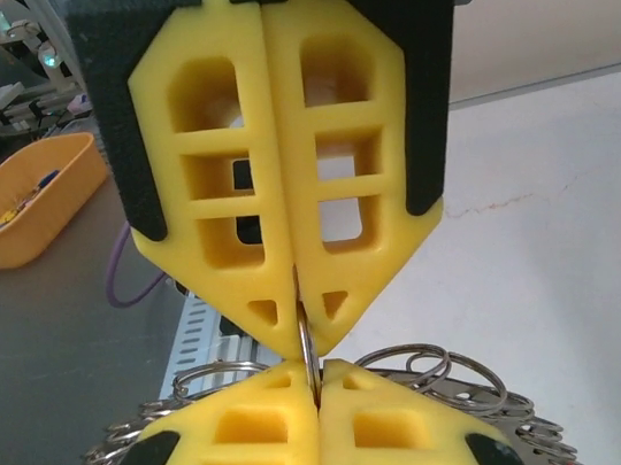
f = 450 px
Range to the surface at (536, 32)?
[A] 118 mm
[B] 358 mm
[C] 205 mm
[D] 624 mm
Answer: [D]
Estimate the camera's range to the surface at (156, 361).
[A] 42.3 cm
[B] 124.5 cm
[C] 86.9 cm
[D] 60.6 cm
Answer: [A]
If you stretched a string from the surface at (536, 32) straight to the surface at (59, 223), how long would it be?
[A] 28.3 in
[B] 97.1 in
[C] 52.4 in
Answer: [A]
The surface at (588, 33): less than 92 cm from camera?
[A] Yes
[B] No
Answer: [A]
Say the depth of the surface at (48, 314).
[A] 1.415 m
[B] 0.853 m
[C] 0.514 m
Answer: [C]
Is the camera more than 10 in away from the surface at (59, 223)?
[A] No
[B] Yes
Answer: [B]
